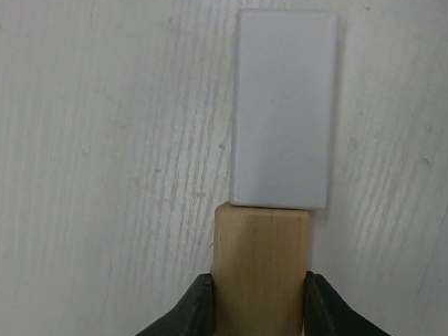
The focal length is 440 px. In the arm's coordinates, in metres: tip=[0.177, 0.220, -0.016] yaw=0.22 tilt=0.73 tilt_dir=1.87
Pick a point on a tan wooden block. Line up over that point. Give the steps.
Tan wooden block: pixel (261, 247)
Spot straight below the gripper: (263, 273)
Gap right in the image ≈ 0.000 m
Gap up in the image ≈ 0.011 m
Image right, in the arm's axes = (cos(yaw), sin(yaw)) = (cos(0.22), sin(0.22)) = (0.976, 0.218)
Image up, in the arm's axes = (-sin(yaw), cos(yaw)) = (-0.218, 0.976)
Move = gap right × image right + gap up × image up = 0.000 × (0.976, 0.218) + 0.011 × (-0.218, 0.976) = (-0.002, 0.011) m
New position = tip + move = (0.177, 0.220) + (-0.002, 0.011) = (0.175, 0.231) m
Length of the move = √((-0.002)² + 0.011²) = 0.011 m
Lined up before moving (within 0.02 m)? 0.011 < 0.02, so yes
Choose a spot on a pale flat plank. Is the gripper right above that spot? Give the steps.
Pale flat plank: pixel (284, 110)
Spot straight below the gripper: (263, 273)
Gap right in the image ≈ 0.007 m
Gap up in the image ≈ 0.054 m
Image right, in the arm's axes = (cos(yaw), sin(yaw)) = (cos(0.22), sin(0.22)) = (0.976, 0.218)
Image up, in the arm's axes = (-sin(yaw), cos(yaw)) = (-0.218, 0.976)
Move = gap right × image right + gap up × image up = 0.007 × (0.976, 0.218) + 0.054 × (-0.218, 0.976) = (-0.005, 0.054) m
New position = tip + move = (0.177, 0.220) + (-0.005, 0.054) = (0.172, 0.274) m
Length of the move = √((-0.005)² + 0.054²) = 0.054 m
Lined up (within 0.02 m)? 0.054 ≥ 0.02, so no
